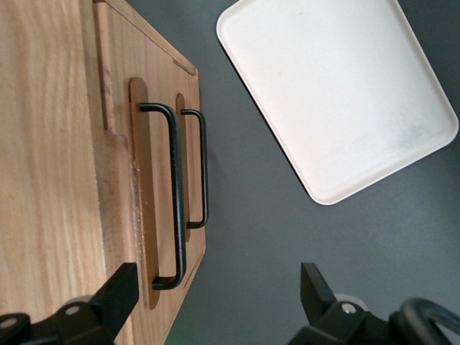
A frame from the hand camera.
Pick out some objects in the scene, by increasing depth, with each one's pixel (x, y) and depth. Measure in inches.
wooden cabinet: [70, 191], 7.3 in
white tray: [348, 90], 18.4 in

